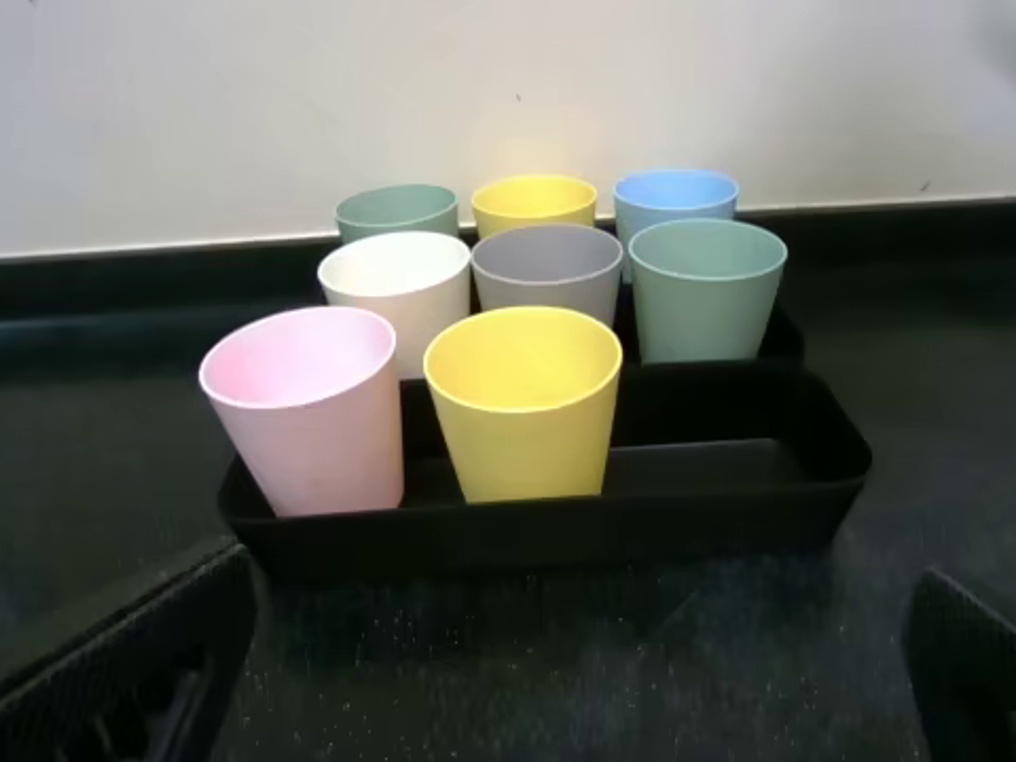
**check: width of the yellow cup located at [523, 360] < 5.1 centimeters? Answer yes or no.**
No

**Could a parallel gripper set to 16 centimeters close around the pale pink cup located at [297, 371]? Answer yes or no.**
Yes

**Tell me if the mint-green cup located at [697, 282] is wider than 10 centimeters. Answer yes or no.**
No

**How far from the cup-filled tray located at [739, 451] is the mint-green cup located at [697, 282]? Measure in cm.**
Approximately 9.1 centimeters

